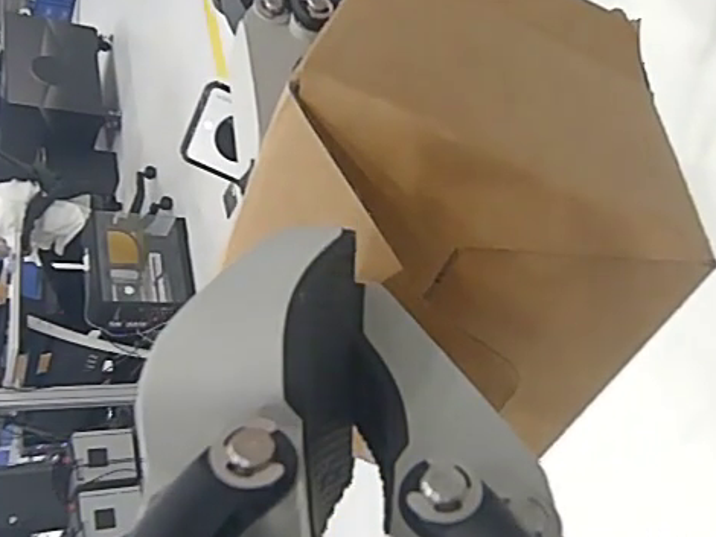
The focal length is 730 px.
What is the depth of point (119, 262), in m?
3.10
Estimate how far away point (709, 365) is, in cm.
42.7
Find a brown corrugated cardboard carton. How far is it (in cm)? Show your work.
Pixel: (473, 117)
Endpoints: (303, 59), (683, 299)
Apparent size = √((683 − 303)² + (299 − 59)²) = 449 px
True size ≈ 8.7 cm
Depth = focal length × true size ÷ apparent size = 730 × 8.7 ÷ 449 = 14.1 cm
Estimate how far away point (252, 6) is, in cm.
18.4
